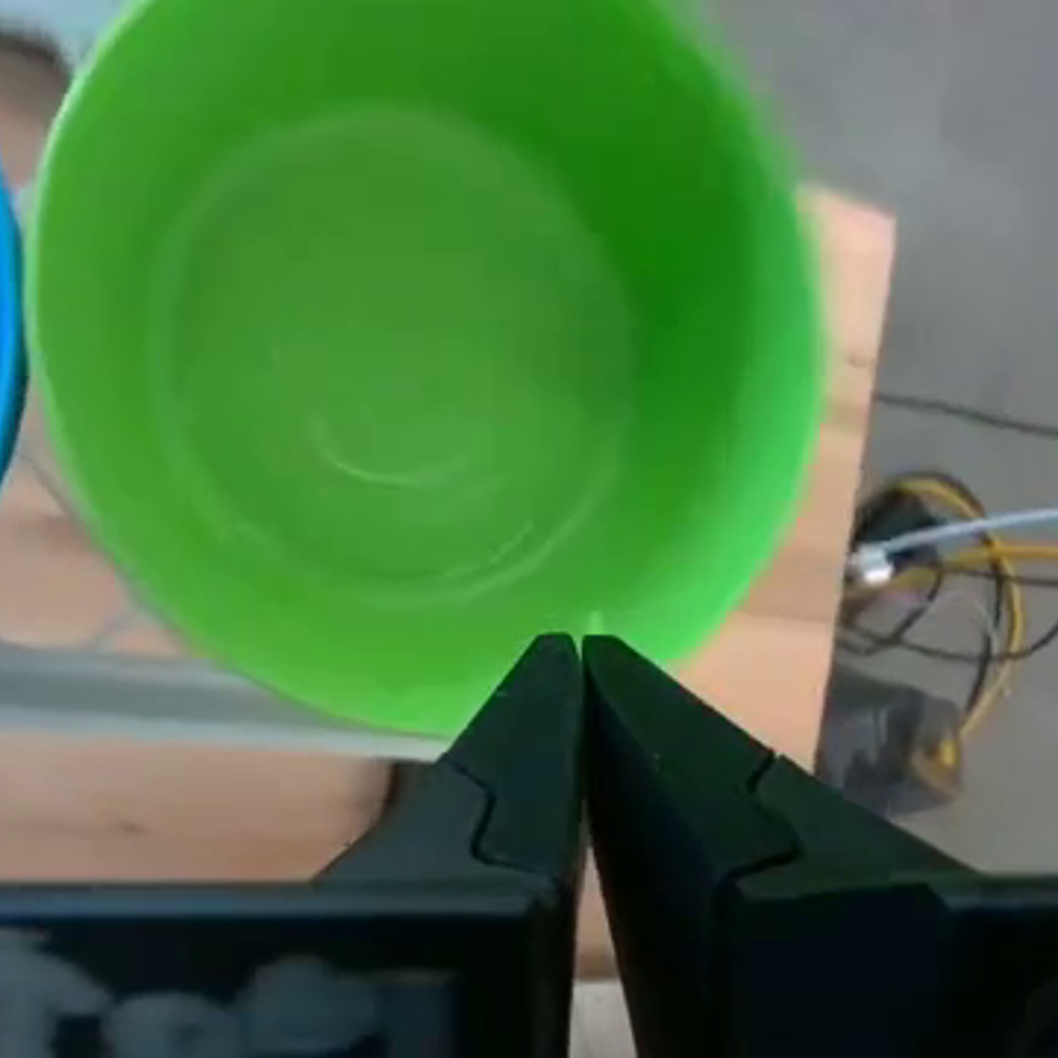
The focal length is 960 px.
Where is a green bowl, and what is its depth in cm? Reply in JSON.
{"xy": [427, 324], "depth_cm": 17.4}
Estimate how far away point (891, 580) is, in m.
1.485
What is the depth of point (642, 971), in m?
0.082
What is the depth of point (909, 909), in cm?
4.1
